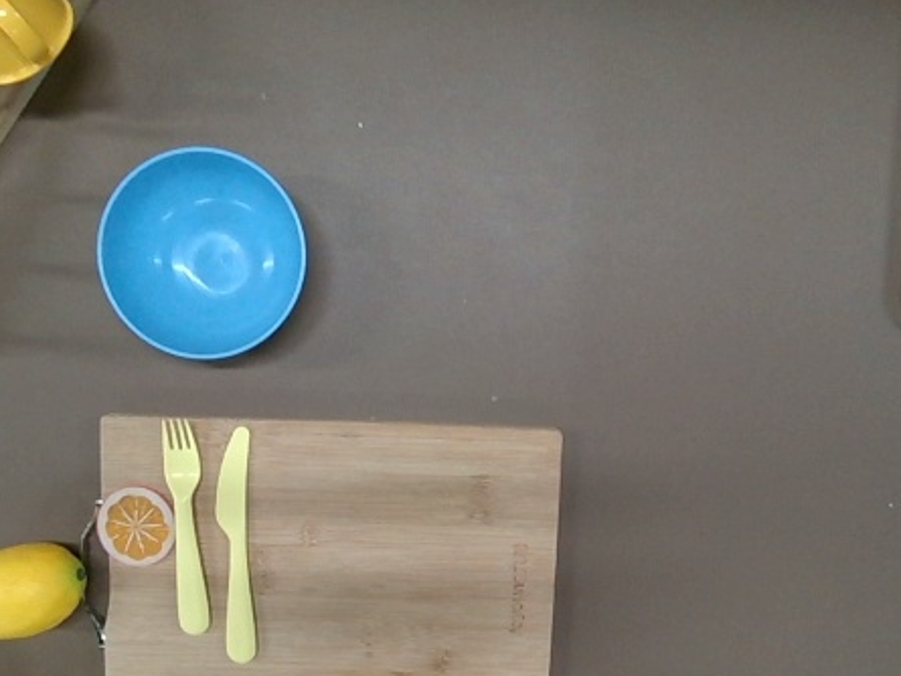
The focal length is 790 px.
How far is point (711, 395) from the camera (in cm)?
56.8
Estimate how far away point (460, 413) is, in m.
0.569
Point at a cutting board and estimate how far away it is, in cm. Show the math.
Pixel: (403, 539)
Edges: (111, 571), (554, 587)
Size in the image = sqrt((554 - 111)^2 + (587 - 571)^2) = 443 px
Real size ≈ 32.4 cm
Depth = focal length * real size / size in the image = 790 * 32.4 / 443 = 57.8 cm
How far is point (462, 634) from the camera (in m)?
0.577
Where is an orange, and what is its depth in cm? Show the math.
Pixel: (132, 525)
Edges: (135, 488), (135, 565)
Size in the image = 565 - 488 = 77 px
Real size ≈ 5.6 cm
Depth = focal length * real size / size in the image = 790 * 5.6 / 77 = 57.5 cm
